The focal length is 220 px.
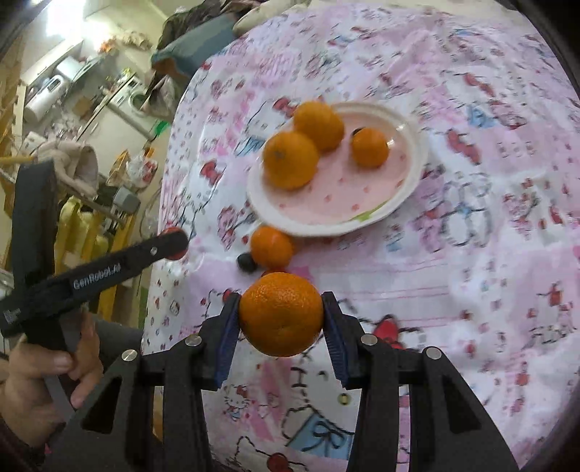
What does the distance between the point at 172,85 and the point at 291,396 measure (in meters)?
0.902

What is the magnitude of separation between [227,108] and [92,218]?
154.1cm

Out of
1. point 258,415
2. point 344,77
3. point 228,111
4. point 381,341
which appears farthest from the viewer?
point 228,111

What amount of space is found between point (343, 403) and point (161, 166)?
202.9 cm

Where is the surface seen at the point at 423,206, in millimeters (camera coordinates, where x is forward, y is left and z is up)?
(165, -125, 31)

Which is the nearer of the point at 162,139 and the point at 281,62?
the point at 281,62

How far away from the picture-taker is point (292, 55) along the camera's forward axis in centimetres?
36.9

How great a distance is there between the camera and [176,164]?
403mm

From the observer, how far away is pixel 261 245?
0.667 ft

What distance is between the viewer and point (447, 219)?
0.153 meters

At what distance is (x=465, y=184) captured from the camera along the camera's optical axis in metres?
0.149

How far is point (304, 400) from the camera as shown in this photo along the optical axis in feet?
0.463

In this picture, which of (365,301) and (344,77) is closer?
(365,301)

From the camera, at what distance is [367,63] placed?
279 millimetres

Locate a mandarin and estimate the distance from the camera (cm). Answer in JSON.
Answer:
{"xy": [281, 314], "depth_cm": 9.7}

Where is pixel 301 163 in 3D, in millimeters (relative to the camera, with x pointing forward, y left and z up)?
(213, -20, 77)

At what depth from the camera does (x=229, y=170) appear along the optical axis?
0.963 feet

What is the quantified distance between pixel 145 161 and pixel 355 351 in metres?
2.120
